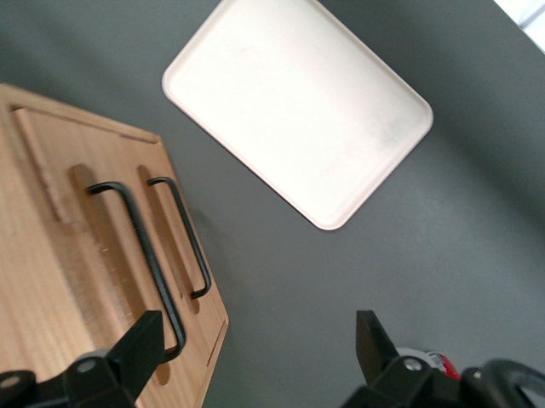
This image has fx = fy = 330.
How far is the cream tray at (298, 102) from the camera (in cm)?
53.6
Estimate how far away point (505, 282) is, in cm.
56.3
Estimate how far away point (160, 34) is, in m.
0.52
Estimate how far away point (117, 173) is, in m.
0.35
